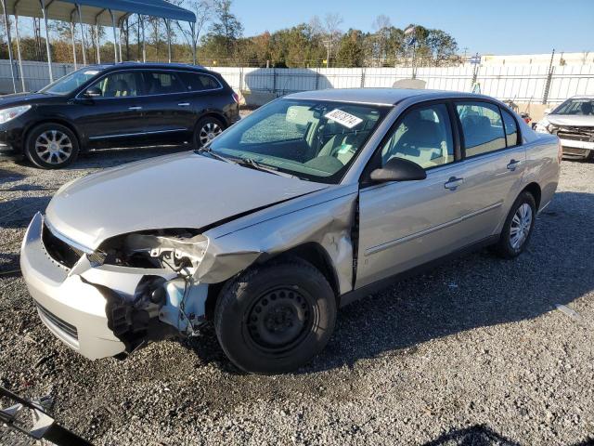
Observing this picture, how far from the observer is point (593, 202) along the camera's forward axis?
7195mm

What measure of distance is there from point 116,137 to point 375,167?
6613 millimetres

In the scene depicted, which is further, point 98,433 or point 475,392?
point 475,392

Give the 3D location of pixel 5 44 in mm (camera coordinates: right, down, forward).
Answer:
(-18367, -11242, 29422)

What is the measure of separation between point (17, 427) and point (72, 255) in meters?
1.40

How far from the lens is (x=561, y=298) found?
13.2 feet

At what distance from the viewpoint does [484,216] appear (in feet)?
13.5

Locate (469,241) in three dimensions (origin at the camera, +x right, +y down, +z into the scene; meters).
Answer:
(1.50, 0.16, 4.09)

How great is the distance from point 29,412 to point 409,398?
1.93 meters

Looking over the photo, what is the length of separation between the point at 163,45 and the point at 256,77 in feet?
48.9

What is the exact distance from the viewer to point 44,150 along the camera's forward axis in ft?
25.5

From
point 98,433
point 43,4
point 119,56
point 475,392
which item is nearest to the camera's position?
point 98,433

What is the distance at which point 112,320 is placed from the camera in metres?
2.24

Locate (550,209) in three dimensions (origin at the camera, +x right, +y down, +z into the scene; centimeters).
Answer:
(367, -19, 676)

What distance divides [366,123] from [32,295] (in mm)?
2417

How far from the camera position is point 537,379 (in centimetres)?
292

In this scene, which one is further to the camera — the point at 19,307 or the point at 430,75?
the point at 430,75

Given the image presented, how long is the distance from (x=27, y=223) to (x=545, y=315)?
5.19 metres

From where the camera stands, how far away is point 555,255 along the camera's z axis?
500 cm

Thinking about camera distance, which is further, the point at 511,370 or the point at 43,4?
the point at 43,4

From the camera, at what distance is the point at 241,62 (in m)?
31.1

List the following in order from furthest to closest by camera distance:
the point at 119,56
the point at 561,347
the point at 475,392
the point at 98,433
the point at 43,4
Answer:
the point at 119,56, the point at 43,4, the point at 561,347, the point at 475,392, the point at 98,433

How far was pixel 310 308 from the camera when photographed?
2.82m
